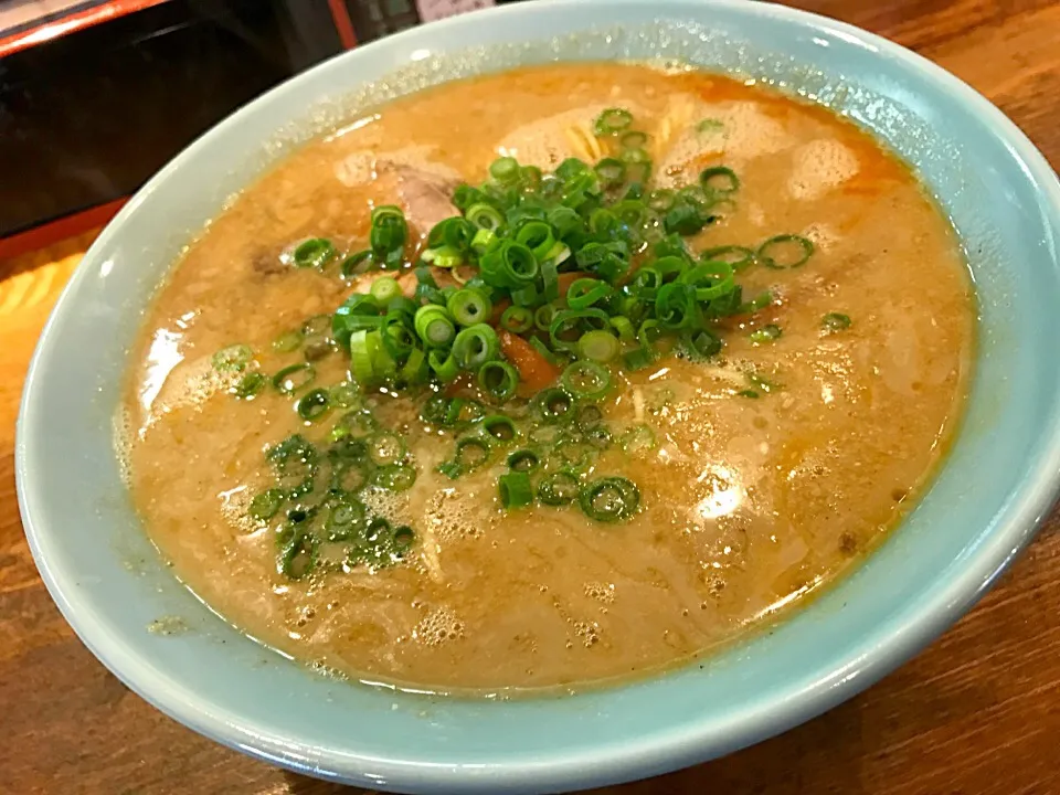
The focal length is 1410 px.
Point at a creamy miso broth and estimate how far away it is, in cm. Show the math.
Position in the image: (548, 375)
Edge pixels: (130, 468), (965, 283)
Span in pixels = √((965 − 130)² + (468 − 283)²) = 855 px
Physical span ≈ 17.4 cm
Distance from the camera = focal length × physical span ÷ span in pixels = 1410 × 17.4 ÷ 855 = 28.7 cm
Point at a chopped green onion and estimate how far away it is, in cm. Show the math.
Position in the image: (388, 235)
Edge pixels: (388, 204), (390, 267)
Span in pixels = √((390 − 388)² + (267 − 204)²) = 63 px
Physical span ≈ 1.4 cm
Distance from the camera = focal length × physical span ÷ span in pixels = 1410 × 1.4 ÷ 63 = 31.3 cm
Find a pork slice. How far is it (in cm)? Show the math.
Position in the image: (424, 198)
Edge pixels: (402, 166), (441, 220)
Span in pixels = √((441 − 402)² + (220 − 166)²) = 67 px
Physical span ≈ 1.6 cm
Distance from the camera = focal length × physical span ÷ span in pixels = 1410 × 1.6 ÷ 67 = 33.7 cm
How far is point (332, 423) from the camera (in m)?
0.290
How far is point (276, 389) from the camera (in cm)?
29.9
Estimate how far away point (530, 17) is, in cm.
36.2
